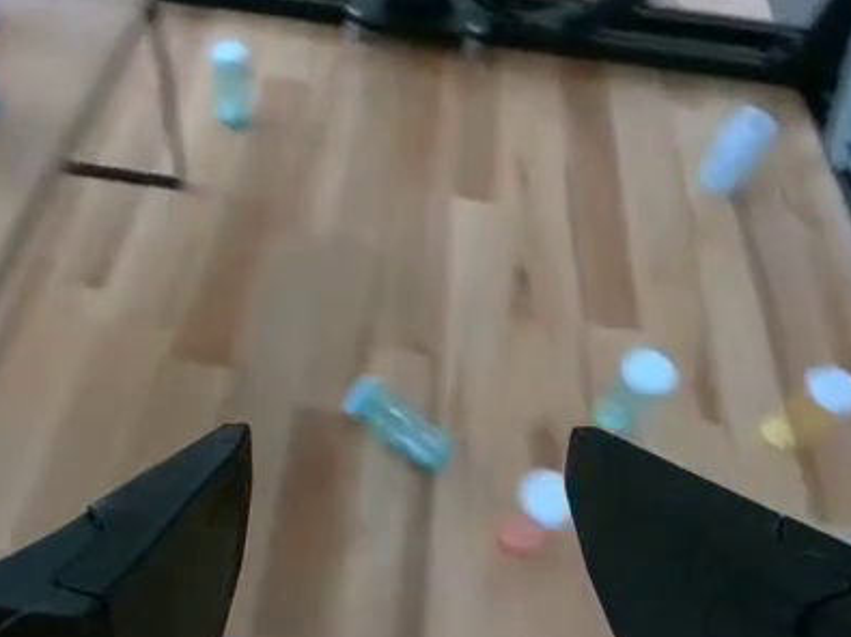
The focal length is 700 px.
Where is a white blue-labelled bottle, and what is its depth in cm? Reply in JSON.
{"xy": [371, 405], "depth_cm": 40.4}
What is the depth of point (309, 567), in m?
0.37
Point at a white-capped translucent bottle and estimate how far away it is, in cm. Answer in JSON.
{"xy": [649, 377], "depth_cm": 37.8}
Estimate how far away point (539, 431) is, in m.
0.42
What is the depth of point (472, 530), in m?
0.39
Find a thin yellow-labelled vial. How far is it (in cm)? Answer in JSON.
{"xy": [832, 399], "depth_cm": 38.1}
